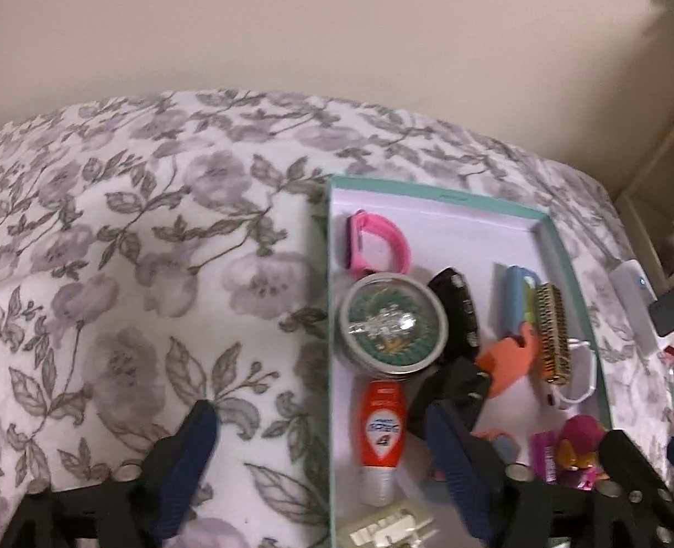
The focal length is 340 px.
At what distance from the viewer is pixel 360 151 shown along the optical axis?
0.347 m

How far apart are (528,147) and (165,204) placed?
50.9 cm

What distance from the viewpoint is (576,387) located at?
20.7 cm

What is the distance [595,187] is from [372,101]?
38.3 cm

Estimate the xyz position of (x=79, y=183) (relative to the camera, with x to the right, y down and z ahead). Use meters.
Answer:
(-0.279, -0.111, 0.287)

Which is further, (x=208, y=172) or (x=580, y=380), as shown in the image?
(x=208, y=172)

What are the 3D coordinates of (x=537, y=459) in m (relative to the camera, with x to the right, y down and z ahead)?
(0.151, 0.130, 0.190)

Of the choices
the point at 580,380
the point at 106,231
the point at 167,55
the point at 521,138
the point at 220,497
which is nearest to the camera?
the point at 220,497

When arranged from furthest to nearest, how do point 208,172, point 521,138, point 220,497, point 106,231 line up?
1. point 521,138
2. point 208,172
3. point 106,231
4. point 220,497

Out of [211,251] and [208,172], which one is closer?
[211,251]

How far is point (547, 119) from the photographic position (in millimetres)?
405

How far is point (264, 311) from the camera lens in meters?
0.235

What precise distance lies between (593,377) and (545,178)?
0.305 meters

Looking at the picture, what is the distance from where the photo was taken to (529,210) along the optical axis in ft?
0.999

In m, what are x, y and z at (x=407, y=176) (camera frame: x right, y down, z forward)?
(0.072, -0.101, 0.335)

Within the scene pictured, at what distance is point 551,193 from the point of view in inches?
14.97

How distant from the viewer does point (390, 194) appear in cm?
29.5

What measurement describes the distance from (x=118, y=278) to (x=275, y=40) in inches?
13.74

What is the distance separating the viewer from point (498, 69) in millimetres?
364

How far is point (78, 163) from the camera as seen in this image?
0.306 meters

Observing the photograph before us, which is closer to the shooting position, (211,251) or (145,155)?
(211,251)

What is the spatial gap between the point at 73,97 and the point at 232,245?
0.481m

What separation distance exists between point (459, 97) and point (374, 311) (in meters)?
0.369
